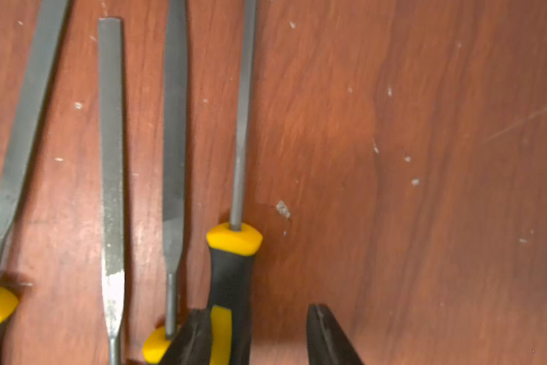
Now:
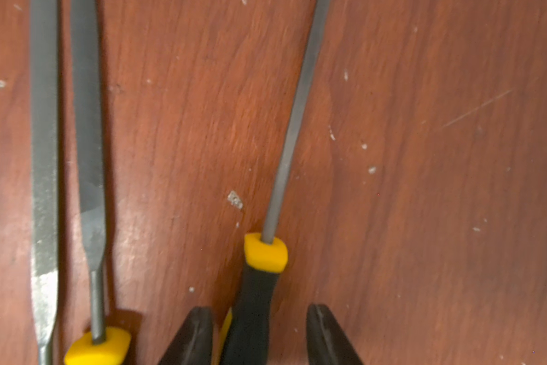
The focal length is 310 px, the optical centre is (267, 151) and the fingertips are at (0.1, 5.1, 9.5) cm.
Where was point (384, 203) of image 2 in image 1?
[427, 213]
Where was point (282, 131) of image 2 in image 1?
[328, 145]
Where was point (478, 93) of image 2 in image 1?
[524, 106]
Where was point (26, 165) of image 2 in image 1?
[98, 177]
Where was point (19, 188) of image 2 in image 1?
[92, 197]
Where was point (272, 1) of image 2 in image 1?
[319, 24]
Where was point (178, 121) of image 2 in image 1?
[231, 137]
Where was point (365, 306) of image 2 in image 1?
[408, 313]
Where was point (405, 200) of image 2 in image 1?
[448, 211]
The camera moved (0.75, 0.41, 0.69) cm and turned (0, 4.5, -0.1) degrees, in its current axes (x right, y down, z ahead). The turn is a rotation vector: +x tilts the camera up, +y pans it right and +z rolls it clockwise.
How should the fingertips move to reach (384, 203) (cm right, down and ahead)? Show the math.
Match in image 1: (427, 213)
Lens distortion: small, but non-square pixels can throw off triangulation
Estimated depth ≈ 10.8 cm
Right of the camera = (x - centre x) * depth / focal length = (384 - 267) * 10.8 / 310 = 4.1 cm
Down from the camera = (y - centre y) * depth / focal length = (203 - 151) * 10.8 / 310 = 1.8 cm
Offset = (right, down, depth) - fingertips = (4.1, 1.8, 10.8) - (0.1, 5.1, 9.5) = (4.0, -3.3, 1.3) cm
Would the fingertips close on that exact spot? no
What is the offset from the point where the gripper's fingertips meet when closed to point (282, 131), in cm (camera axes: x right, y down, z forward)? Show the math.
Match in image 1: (328, 145)
Lens distortion: small
Without the rotation = (328, 145) rotated by (0, -4.5, 0.1) degrees = (303, 145)
Parallax in x = 303 - 282 = 21 px
Pixels from centre = 303 - 267 = 36 px
Depth = (focal length * move right - pixels from centre * move ahead) / parallax = (310 * 0.75 - 36 * 0.69) / 21 = (232.5 - 24.84) / 21 = 207.66 / 21 = 9.9 cm
Right of the camera = (x - centre x) * depth / focal length = (282 - 267) * 9.9 / 310 = 0.5 cm
Down from the camera = (y - centre y) * depth / focal length = (131 - 151) * 9.9 / 310 = -0.6 cm
Offset = (right, down, depth) - fingertips = (0.5, -0.6, 9.9) - (0.1, 5.1, 9.5) = (0.4, -5.7, 0.4) cm
Would the fingertips close on that exact spot? no
